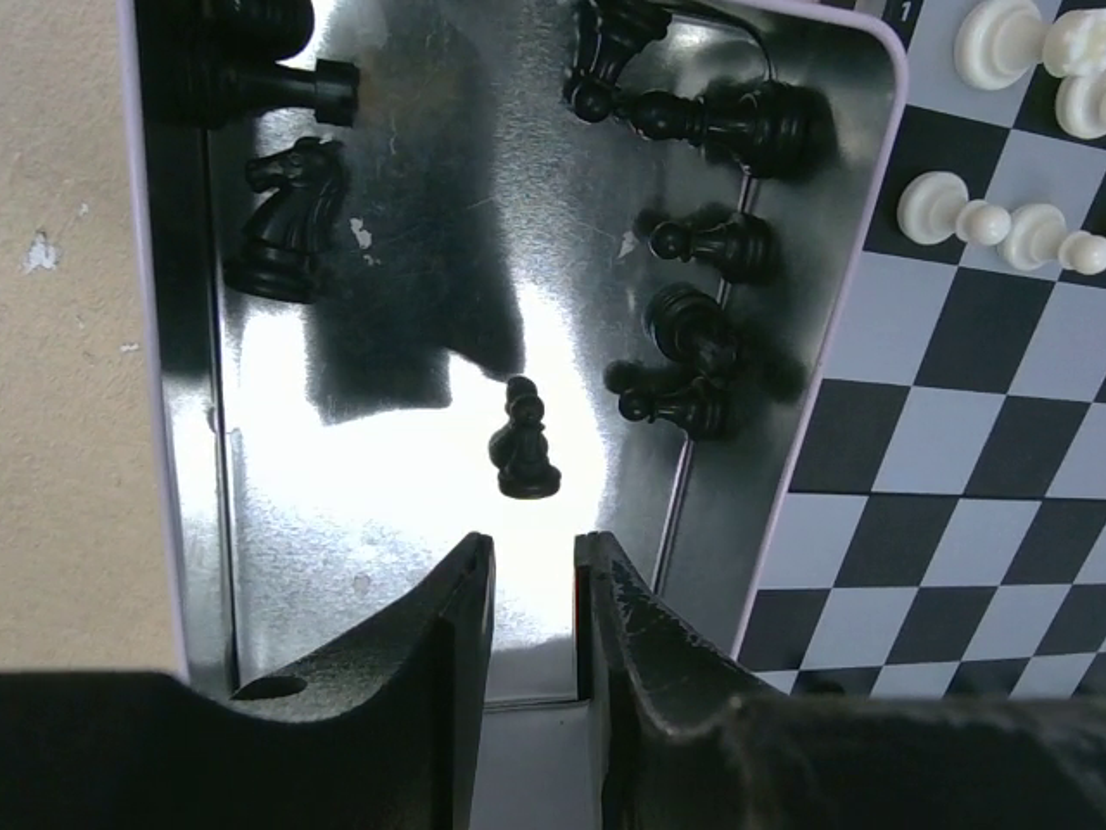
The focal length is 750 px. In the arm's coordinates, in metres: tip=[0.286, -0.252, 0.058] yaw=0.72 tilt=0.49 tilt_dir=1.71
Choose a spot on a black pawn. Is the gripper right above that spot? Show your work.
Black pawn: pixel (527, 479)
Where the gripper would land: (510, 470)
Error right in the image ≈ 0.004 m
Error up in the image ≈ -0.003 m
Image right, in the arm's axes = (cos(yaw), sin(yaw)) = (cos(0.72), sin(0.72)) = (0.752, 0.659)
Image up, in the arm's axes = (-sin(yaw), cos(yaw)) = (-0.659, 0.752)
Move = error right × image right + error up × image up = 0.004 × (0.752, 0.659) + (-0.003) × (-0.659, 0.752) = (0.005, 0.000) m
Goal = tip + move = (0.286, -0.252) + (0.005, 0.000) = (0.291, -0.252) m
Distance to move = √(0.005² + 0.000²) = 0.005 m
Lined up (within 0.02 m)? 0.005 < 0.02, so yes
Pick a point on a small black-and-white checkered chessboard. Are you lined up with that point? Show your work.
Small black-and-white checkered chessboard: pixel (1042, 536)
Where the gripper would land: (510, 470)
Error right in the image ≈ 0.166 m
Error up in the image ≈ -0.043 m
Image right, in the arm's axes = (cos(yaw), sin(yaw)) = (cos(0.72), sin(0.72)) = (0.752, 0.659)
Image up, in the arm's axes = (-sin(yaw), cos(yaw)) = (-0.659, 0.752)
Move = error right × image right + error up × image up = 0.166 × (0.752, 0.659) + (-0.043) × (-0.659, 0.752) = (0.153, 0.077) m
Goal = tip + move = (0.286, -0.252) + (0.153, 0.077) = (0.439, -0.175) m
Distance to move = √(0.153² + 0.077²) = 0.171 m
Lined up (within 0.02 m)? 0.171 ≥ 0.02, so no
